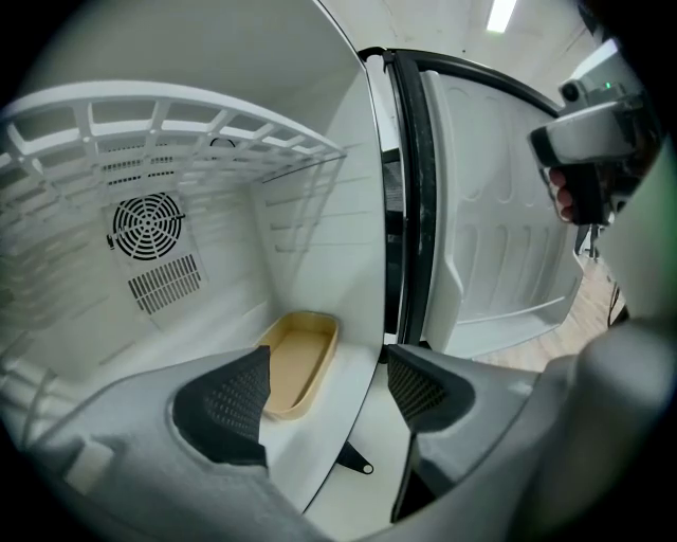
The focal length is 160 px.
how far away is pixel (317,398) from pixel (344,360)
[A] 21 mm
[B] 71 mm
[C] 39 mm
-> B
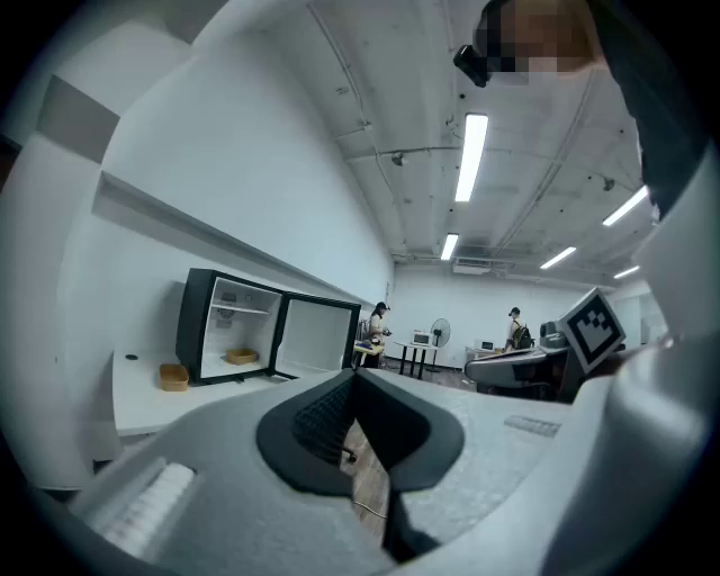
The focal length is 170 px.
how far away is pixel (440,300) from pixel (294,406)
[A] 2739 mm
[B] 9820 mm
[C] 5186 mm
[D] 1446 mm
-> C
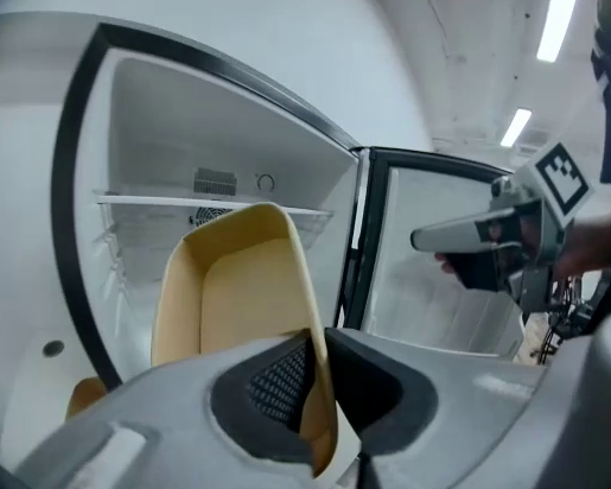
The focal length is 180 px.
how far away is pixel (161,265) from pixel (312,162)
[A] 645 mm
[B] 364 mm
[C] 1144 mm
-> B
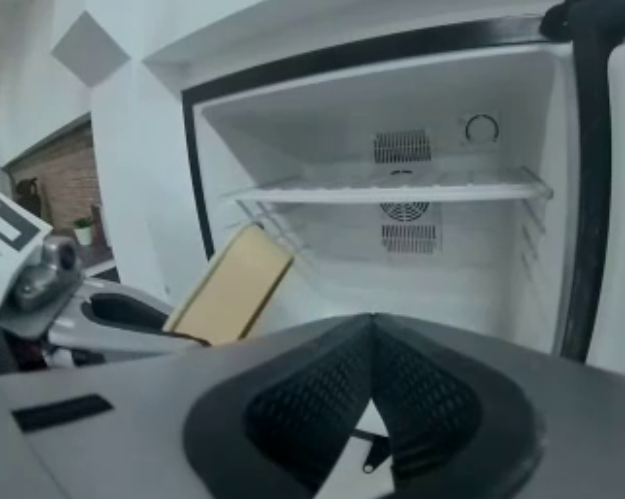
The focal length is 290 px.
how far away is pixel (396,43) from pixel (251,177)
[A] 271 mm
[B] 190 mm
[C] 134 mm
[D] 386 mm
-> A
